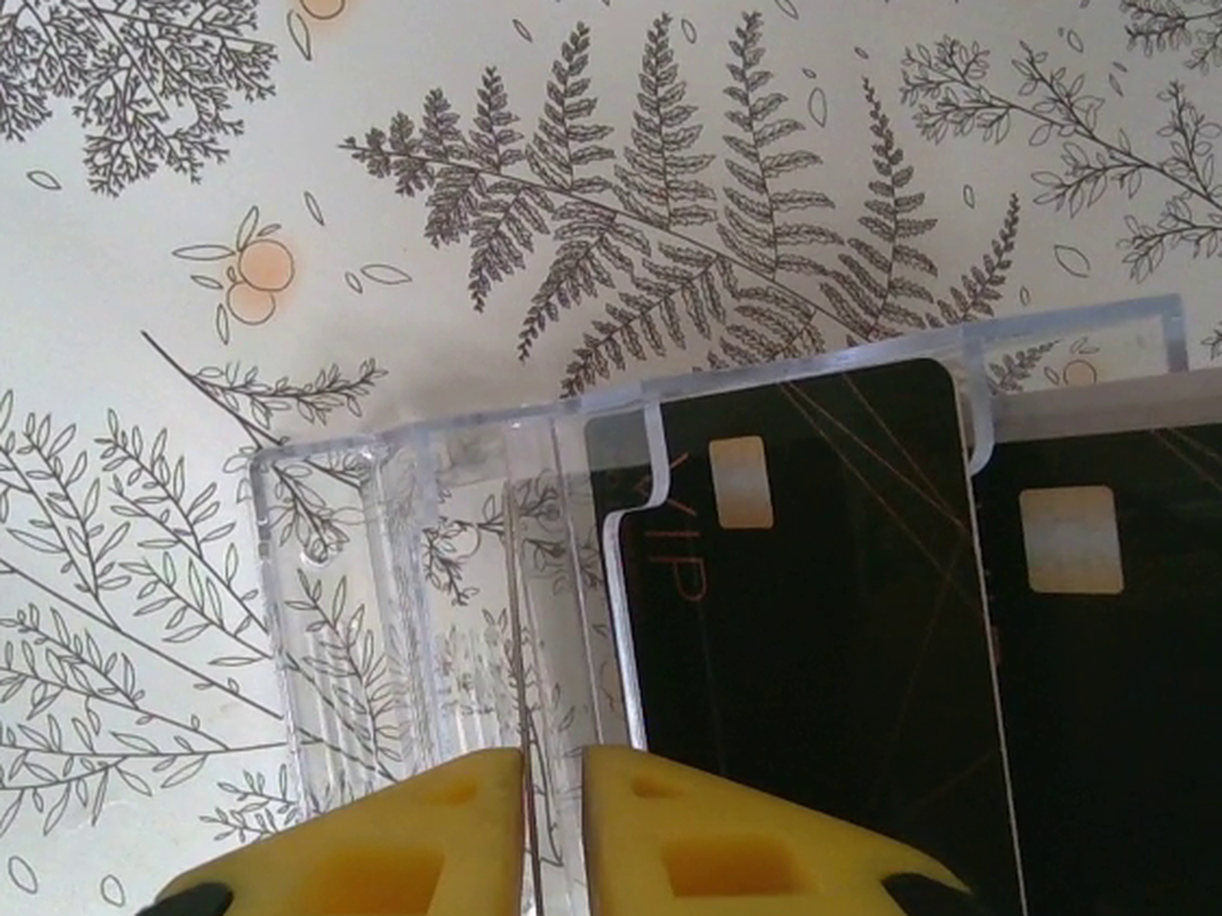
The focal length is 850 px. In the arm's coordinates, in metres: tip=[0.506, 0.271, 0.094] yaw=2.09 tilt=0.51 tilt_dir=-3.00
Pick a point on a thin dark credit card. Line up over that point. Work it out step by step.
Thin dark credit card: at (810, 624)
Going straight down, the gripper lands at: (474, 659)
Error right in the picture ≈ 0.026 m
Error up in the picture ≈ 0.017 m
Picture right, in the arm's axes = (cos(yaw), sin(yaw)) = (cos(2.09), sin(2.09)) = (-0.496, 0.868)
Picture up, in the arm's axes = (-sin(yaw), cos(yaw)) = (-0.868, -0.496)
Move = error right · picture right + error up · picture up = 0.026 · (-0.496, 0.868) + 0.017 · (-0.868, -0.496) = (-0.028, 0.014) m
Target = tip + move = (0.506, 0.271) + (-0.028, 0.014) = (0.478, 0.285) m
Distance to move = √((-0.028)² + 0.014²) = 0.031 m
Lined up to begin with (within 0.02 m)? 0.031 ≥ 0.02, so no
